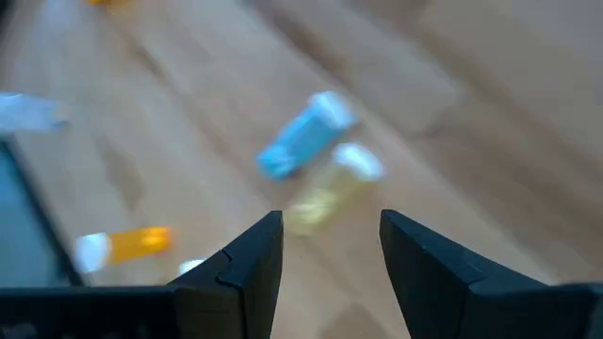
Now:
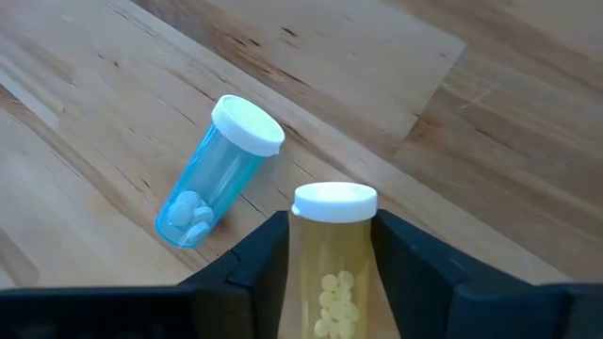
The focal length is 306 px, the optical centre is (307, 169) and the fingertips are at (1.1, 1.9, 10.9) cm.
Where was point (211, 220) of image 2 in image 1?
[292, 165]
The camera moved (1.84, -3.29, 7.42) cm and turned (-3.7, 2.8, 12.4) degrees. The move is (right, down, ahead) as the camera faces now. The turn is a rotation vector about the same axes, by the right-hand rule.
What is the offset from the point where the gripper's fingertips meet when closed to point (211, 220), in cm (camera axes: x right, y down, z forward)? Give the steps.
Match in image 1: (292, 165)
Lens distortion: small
Corrected for the turn = (292, 165) rotated by (3.7, -2.8, -12.4) degrees = (274, 150)
Shift in y = 150 - 220 = -70 px
Pixels from centre = 150 - 169 = -19 px
Depth = (focal length * move down - pixels from centre * move ahead) / shift = (306 * (-3.29) - (-19) * 7.42) / (-70) = (-1006.74 - (-140.98)) / (-70) = -865.76 / (-70) = 12.4 cm
Right of the camera = (x - centre x) * depth / focal length = (211 - 307) * 12.4 / 306 = -3.9 cm
Down from the camera = (y - centre y) * depth / focal length = (220 - 169) * 12.4 / 306 = 2.1 cm
From the fingertips = (right, down, depth) - fingertips = (-3.9, 2.1, 12.4) - (1.1, 1.9, 10.9) = (-5.0, 0.2, 1.5) cm
If I closed now, would that point be between the fingertips? maybe
